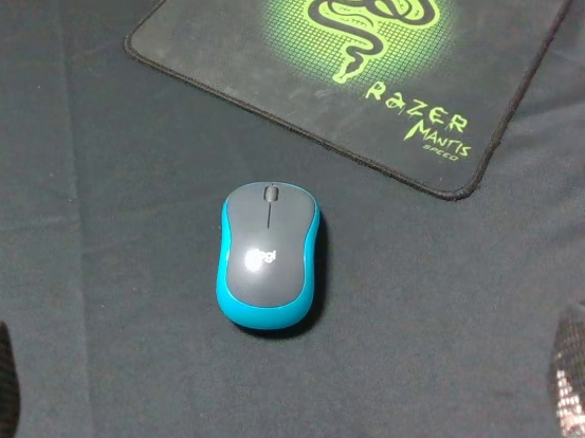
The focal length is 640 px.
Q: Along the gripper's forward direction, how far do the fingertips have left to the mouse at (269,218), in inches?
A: Around 8.6 inches to go.
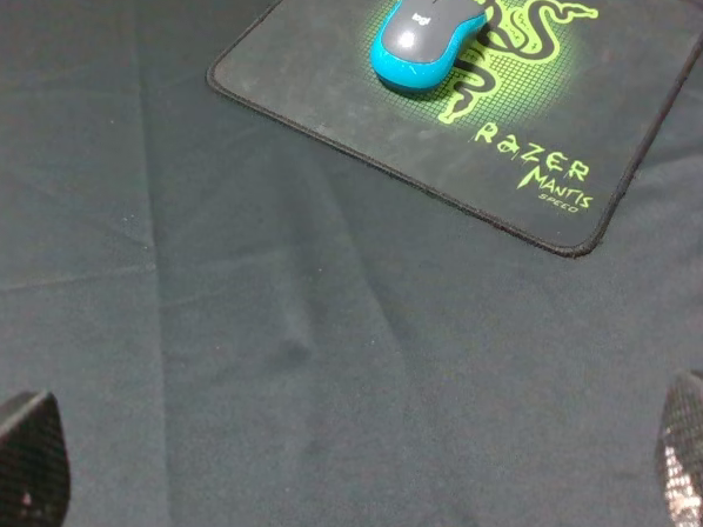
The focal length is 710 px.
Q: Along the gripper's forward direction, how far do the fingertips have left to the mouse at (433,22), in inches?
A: Around 14.4 inches to go.
